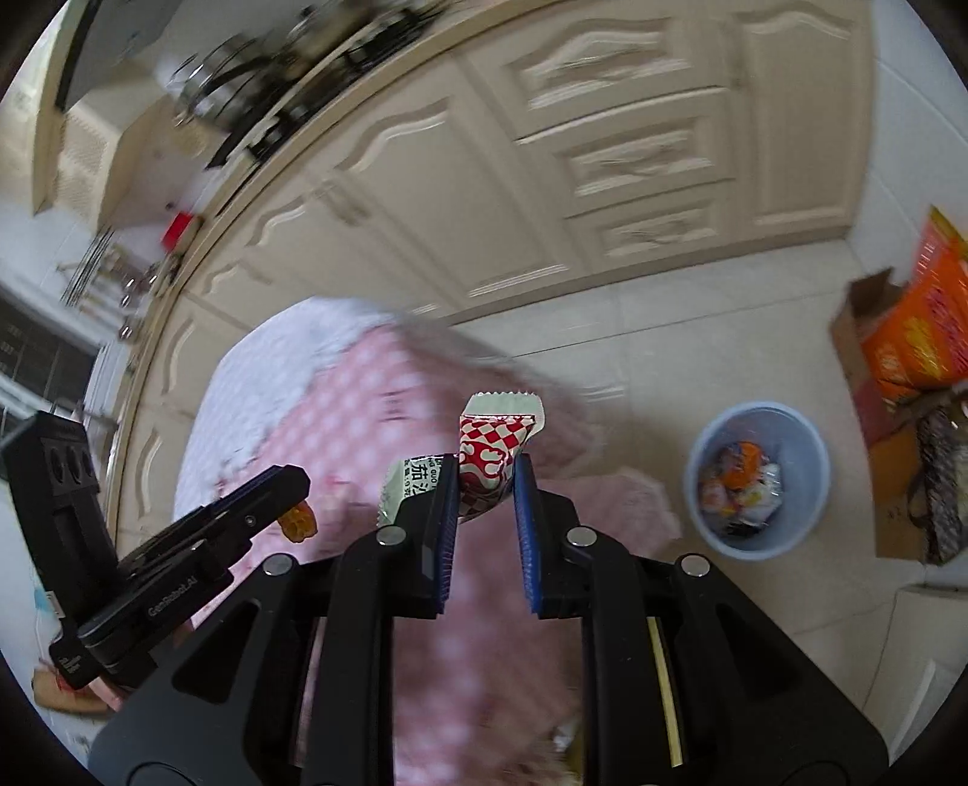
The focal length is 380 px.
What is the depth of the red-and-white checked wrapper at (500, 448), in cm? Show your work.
Physical size ≈ 3.9 cm
Edges: (499, 501), (502, 393)
Apparent size = √((502 - 499)² + (501 - 393)²) = 108 px
Depth = focal length × physical size / apparent size = 380 × 3.9 / 108 = 13.7 cm
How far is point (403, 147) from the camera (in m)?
0.606
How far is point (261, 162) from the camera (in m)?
0.693
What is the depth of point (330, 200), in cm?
71.9
